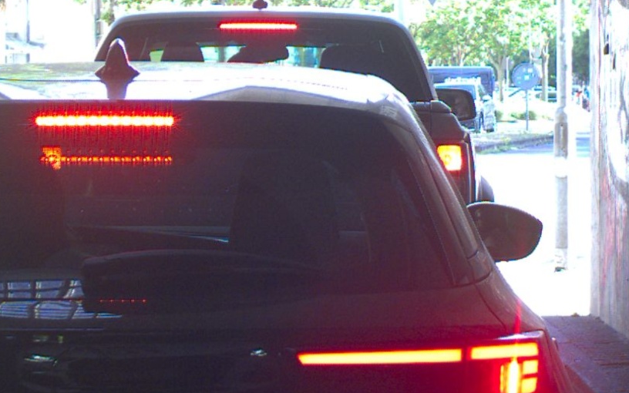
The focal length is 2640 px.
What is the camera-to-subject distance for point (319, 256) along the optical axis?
4502 millimetres

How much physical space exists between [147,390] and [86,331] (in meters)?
0.17

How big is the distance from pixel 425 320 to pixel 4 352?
2.35 feet

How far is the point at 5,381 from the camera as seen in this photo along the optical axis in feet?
14.1

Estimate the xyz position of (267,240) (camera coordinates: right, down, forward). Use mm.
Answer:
(-78, 74, 4449)

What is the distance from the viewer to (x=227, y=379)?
432 centimetres

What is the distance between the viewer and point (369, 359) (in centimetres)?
439

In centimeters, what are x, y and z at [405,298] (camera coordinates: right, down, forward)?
(16, 18, 459)

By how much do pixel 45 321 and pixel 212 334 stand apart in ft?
0.91

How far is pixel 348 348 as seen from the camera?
4421 mm

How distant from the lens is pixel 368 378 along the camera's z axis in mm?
4330

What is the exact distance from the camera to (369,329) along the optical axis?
4.42m

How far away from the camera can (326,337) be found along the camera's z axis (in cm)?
442

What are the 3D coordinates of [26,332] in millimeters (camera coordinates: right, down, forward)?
(-474, 222, 4365)

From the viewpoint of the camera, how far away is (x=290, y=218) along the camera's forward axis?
4678 millimetres

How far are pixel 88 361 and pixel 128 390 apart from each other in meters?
0.08
